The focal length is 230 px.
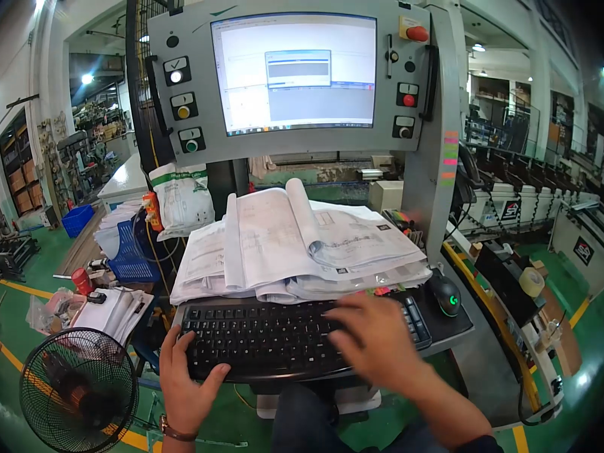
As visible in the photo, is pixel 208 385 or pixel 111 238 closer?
pixel 208 385

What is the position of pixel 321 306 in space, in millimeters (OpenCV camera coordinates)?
(36, 142, 394)

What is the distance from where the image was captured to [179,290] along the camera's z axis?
42.8 centimetres

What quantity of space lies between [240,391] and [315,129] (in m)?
1.407

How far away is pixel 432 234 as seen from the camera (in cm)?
53.3

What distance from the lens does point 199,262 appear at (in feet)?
1.553

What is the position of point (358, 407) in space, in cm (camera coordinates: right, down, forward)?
(32.3, 98.2, 95.6)

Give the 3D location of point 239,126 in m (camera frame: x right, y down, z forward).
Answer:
(-0.138, -0.227, 0.476)

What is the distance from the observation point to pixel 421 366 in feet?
0.768

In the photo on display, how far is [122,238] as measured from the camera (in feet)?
2.494

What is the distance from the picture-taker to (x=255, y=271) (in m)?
0.383

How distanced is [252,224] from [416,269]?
362 mm

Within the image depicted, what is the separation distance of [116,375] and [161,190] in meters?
0.654

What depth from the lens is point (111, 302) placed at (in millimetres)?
656

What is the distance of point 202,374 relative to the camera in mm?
281

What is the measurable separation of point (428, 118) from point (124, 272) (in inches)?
51.86

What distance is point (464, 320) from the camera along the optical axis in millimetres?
352

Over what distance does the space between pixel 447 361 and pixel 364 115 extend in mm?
1505

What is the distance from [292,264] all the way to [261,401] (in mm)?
1044
